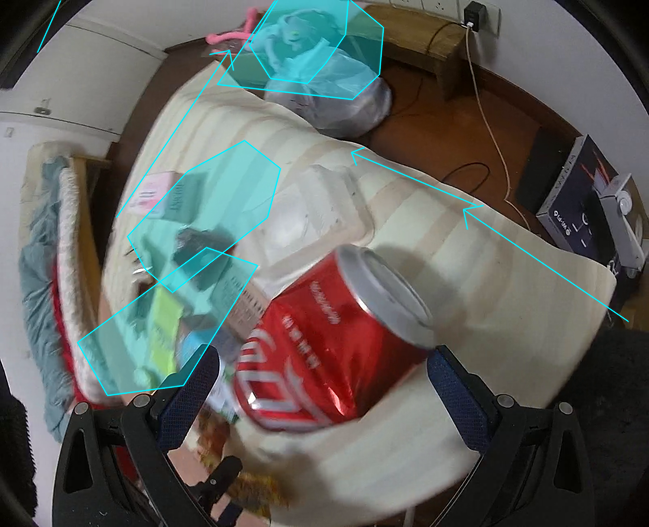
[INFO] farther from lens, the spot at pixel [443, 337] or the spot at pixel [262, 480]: spot at pixel [262, 480]
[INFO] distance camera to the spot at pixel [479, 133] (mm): 486
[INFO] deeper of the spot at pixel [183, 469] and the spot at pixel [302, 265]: spot at pixel [183, 469]
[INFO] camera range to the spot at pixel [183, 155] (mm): 234
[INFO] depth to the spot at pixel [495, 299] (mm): 120
